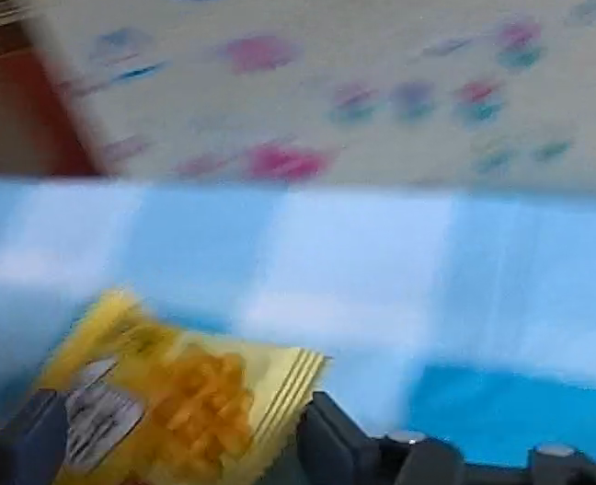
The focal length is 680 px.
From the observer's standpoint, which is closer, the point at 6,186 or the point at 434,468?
the point at 434,468

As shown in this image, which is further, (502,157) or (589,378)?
(502,157)

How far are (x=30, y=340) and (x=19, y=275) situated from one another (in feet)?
0.108

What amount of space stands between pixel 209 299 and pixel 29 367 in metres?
0.062

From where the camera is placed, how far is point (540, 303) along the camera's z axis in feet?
0.583

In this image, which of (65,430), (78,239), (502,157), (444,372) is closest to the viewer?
(65,430)

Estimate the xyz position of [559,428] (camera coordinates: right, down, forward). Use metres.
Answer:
(0.065, 0.044, 0.154)

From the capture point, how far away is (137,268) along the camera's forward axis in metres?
0.221

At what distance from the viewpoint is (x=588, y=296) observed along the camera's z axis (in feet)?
0.574

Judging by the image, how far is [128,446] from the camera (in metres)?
0.133

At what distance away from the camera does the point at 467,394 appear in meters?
0.165

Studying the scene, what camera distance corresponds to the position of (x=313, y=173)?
226mm

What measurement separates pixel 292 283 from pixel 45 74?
0.349 meters

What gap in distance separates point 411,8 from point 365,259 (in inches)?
2.88

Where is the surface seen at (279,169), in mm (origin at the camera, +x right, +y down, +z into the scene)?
(-6, -24, 230)

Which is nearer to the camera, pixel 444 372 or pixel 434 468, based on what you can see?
pixel 434 468

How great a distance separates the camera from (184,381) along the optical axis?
0.462ft

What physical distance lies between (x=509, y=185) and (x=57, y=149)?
1.375ft

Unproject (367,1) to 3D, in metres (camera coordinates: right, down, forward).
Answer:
(0.020, -0.063, 0.172)

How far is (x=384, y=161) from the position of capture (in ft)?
0.698

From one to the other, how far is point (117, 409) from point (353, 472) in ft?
0.192

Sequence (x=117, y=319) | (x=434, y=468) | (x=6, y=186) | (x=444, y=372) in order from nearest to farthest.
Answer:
(x=434, y=468) < (x=117, y=319) < (x=444, y=372) < (x=6, y=186)

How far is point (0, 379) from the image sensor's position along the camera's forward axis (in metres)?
0.202
